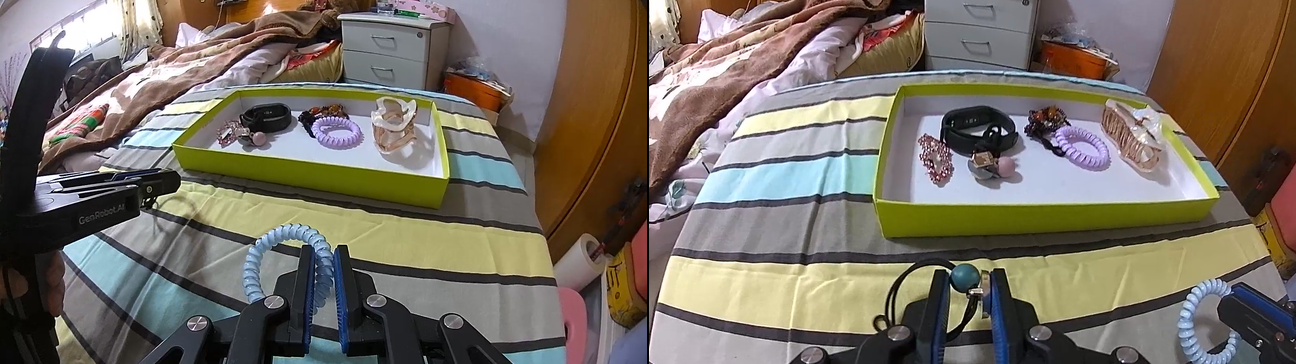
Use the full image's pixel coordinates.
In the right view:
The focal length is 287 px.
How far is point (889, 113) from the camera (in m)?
0.213
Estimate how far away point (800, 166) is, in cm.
21.5
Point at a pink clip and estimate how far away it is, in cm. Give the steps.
Pixel: (936, 159)
Endpoints: (922, 164), (950, 149)
Size in pixels = √((950 − 922)² + (164 − 149)²) = 32 px
Real size ≈ 2.5 cm
Distance = focal length × real size / size in pixels = 287 × 2.5 / 32 = 22.4 cm
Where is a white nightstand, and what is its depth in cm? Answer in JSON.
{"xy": [981, 24], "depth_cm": 83.0}
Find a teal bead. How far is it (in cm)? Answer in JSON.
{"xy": [964, 277], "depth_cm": 11.6}
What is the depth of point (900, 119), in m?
0.247
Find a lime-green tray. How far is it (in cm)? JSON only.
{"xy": [1042, 215], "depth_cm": 16.6}
